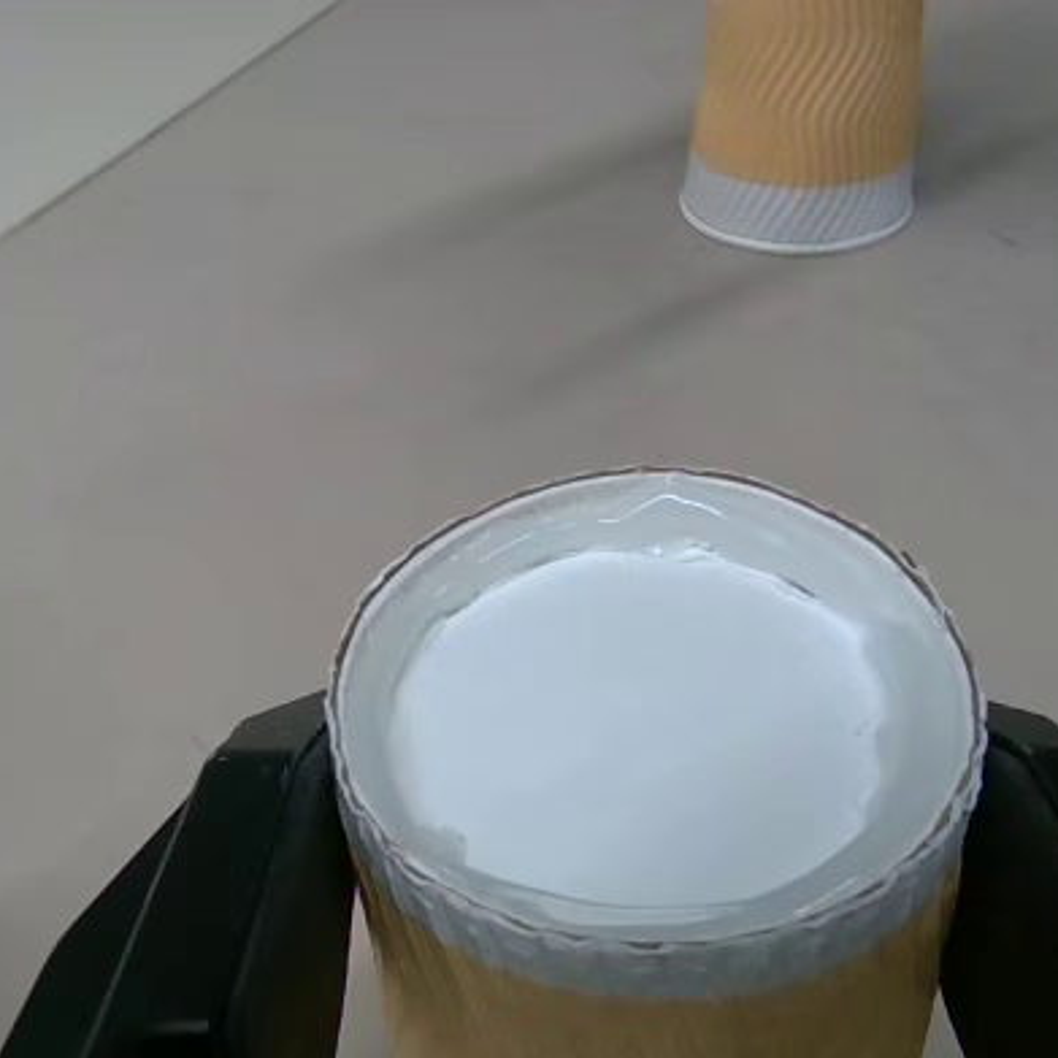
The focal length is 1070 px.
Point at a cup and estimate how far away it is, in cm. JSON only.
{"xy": [656, 718], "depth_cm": 8.7}
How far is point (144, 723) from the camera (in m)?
0.195
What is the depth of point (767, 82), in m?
0.283
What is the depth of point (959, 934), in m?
0.087
